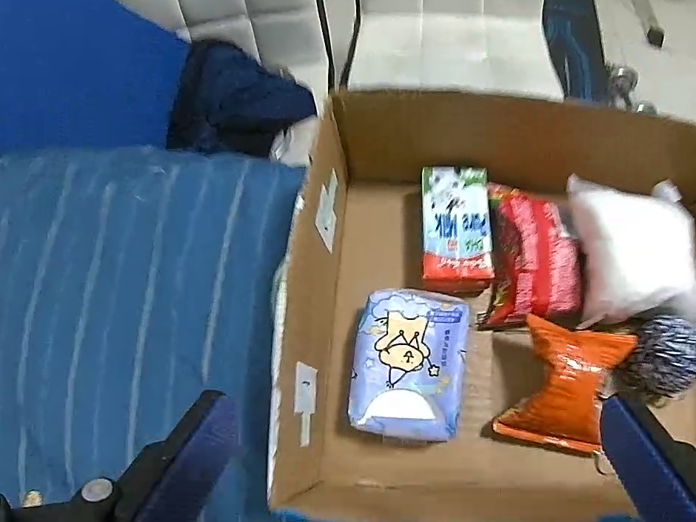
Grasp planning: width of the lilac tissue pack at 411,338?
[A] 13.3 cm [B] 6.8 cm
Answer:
B
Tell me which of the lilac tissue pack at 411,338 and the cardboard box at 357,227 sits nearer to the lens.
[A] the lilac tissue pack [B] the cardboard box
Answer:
A
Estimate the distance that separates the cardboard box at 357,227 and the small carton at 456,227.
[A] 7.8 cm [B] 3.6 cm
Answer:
A
